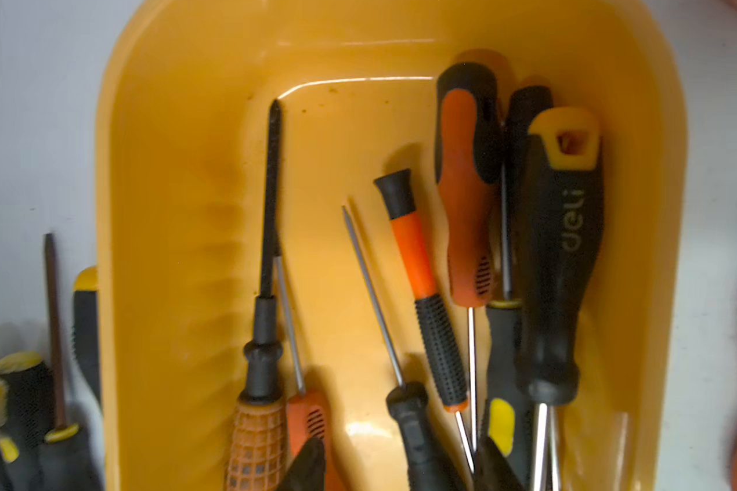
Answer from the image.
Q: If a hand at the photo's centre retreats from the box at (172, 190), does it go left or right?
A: right
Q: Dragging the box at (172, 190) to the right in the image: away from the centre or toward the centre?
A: toward the centre
